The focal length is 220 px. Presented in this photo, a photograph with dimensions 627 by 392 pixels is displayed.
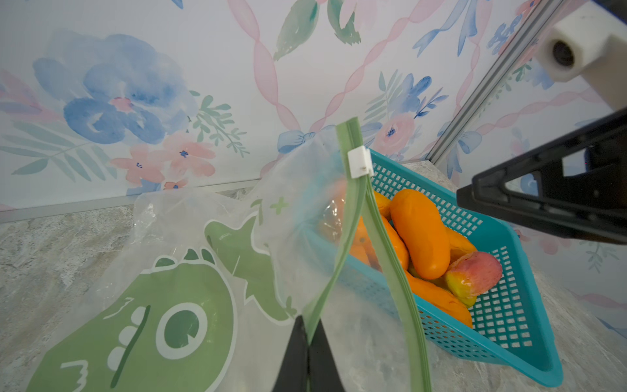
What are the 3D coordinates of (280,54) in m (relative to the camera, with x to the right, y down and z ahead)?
(-0.044, -0.208, 0.334)

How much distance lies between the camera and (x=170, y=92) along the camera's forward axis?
0.996ft

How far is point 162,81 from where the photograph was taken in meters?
0.290

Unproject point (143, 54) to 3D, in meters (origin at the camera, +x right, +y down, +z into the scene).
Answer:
(-0.200, -0.164, 0.264)

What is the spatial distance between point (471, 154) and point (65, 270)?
0.920m

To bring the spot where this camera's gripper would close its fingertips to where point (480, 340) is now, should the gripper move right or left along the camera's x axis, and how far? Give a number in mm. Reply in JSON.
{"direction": "right", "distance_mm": 191}

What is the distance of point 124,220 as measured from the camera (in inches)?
13.04

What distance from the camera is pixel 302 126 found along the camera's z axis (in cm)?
44.8

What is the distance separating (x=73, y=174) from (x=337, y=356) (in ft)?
1.454

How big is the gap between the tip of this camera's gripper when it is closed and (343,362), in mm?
246

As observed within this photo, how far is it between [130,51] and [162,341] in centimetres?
31.6

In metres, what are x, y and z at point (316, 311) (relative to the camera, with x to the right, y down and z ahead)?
(0.003, 0.043, 0.090)

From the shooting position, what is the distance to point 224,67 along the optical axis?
1.022 feet

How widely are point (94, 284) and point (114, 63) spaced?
0.251 meters

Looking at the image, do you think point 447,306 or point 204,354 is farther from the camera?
point 447,306

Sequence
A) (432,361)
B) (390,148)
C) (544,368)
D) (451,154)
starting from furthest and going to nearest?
(451,154) → (390,148) → (432,361) → (544,368)

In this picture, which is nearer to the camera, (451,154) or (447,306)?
(447,306)

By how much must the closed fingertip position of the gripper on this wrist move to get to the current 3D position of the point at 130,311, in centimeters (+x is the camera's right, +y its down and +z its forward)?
(-20.8, 7.1, 15.9)

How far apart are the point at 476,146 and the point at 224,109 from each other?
2.324 ft

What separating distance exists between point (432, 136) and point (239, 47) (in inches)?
24.50

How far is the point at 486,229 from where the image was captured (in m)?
0.421

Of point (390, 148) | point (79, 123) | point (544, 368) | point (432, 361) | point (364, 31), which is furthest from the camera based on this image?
point (390, 148)

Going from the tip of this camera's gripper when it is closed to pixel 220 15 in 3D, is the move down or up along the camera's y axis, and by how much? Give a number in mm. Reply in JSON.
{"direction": "up", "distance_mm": 265}

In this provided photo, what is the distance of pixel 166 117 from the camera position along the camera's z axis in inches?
12.67

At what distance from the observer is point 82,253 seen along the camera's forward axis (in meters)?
0.288

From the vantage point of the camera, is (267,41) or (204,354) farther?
(267,41)

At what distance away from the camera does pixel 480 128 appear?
643mm
